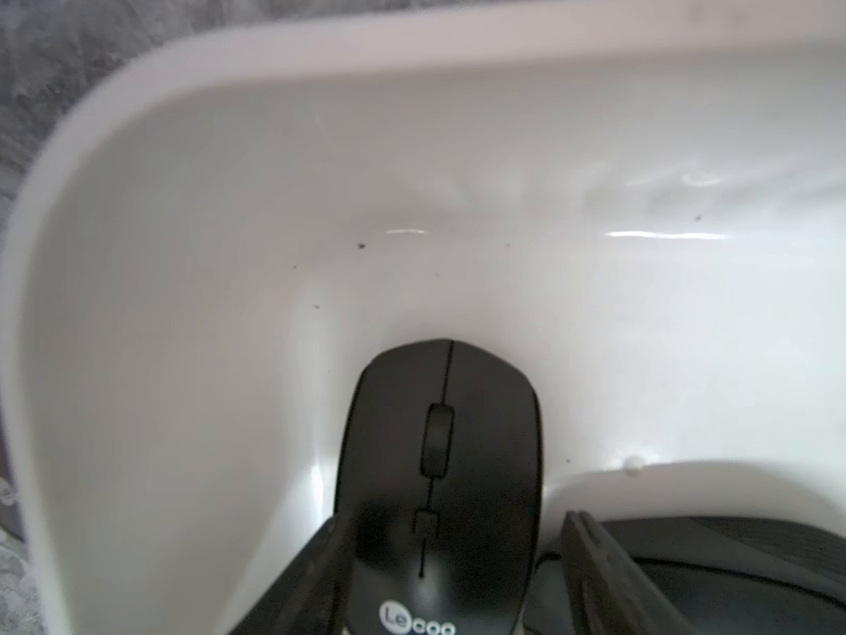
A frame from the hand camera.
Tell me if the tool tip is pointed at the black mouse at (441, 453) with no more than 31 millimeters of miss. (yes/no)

yes

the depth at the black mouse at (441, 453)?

around 91 millimeters

